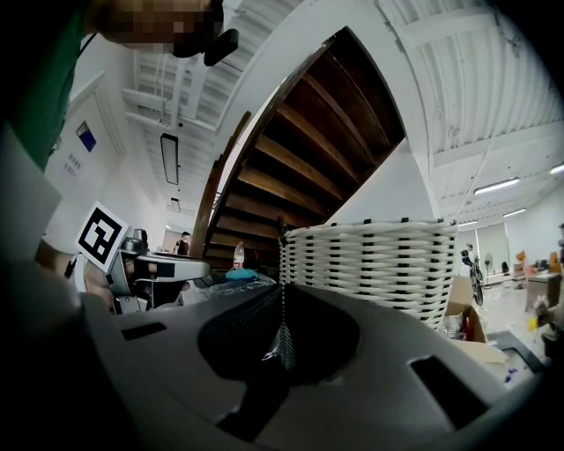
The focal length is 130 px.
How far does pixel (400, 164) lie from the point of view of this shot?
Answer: Approximately 112.6 centimeters.
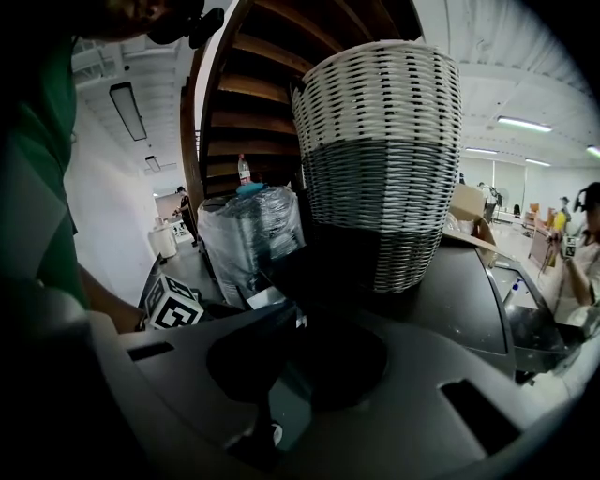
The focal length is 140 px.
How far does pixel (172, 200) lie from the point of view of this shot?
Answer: Approximately 404.1 centimeters.
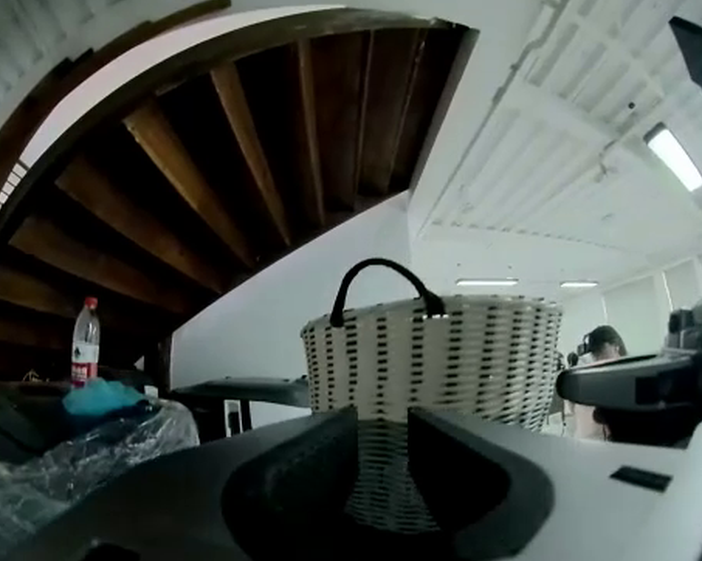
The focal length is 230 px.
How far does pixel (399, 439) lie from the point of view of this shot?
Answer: Approximately 22.3 centimeters.
